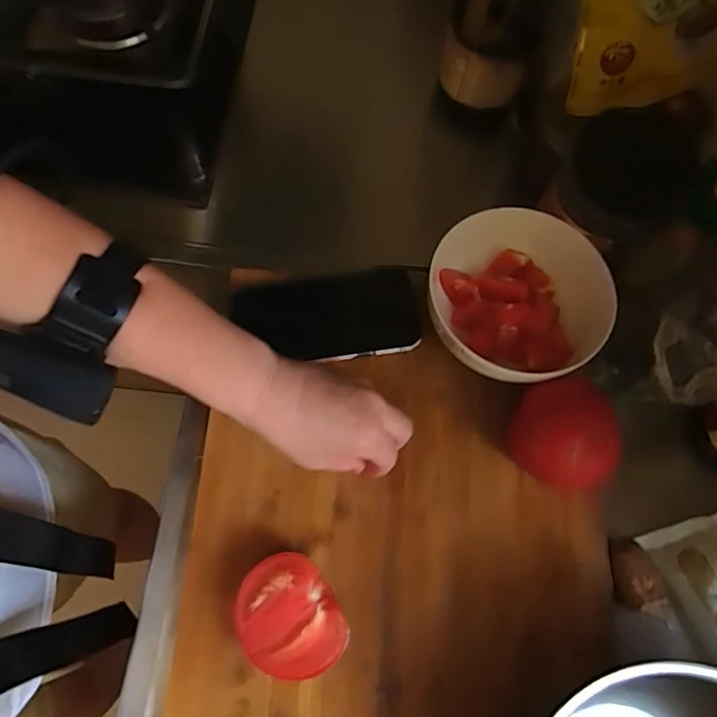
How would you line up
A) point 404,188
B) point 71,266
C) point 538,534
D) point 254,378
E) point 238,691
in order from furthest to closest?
point 404,188 > point 538,534 > point 238,691 > point 254,378 > point 71,266

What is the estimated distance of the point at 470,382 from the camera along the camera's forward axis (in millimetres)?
445

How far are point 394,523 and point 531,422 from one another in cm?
13.5

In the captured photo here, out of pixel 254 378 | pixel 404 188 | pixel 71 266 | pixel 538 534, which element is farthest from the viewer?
pixel 404 188

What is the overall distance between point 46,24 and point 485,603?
0.711m

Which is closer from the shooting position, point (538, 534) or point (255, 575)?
point (255, 575)

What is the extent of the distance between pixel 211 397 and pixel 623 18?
1.385 ft

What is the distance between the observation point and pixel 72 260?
0.964ft

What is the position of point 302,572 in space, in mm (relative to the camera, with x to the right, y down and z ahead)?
(-40, 151, 366)

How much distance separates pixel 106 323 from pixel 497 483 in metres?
0.313

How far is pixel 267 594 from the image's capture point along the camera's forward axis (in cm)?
36.4

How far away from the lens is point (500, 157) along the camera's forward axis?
0.610 meters

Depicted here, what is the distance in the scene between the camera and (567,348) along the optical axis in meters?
0.432

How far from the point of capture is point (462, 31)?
492mm

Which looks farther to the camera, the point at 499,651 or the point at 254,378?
the point at 499,651

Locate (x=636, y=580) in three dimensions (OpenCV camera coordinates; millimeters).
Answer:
(211, 168, 393)

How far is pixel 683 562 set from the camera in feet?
1.327

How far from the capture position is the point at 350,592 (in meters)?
0.403

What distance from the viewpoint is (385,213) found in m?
0.703

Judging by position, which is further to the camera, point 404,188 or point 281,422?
point 404,188

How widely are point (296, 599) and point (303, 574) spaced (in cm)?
1.7

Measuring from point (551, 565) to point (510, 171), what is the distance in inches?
17.18

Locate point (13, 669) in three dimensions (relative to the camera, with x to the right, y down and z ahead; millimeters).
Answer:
(-222, 200, 334)
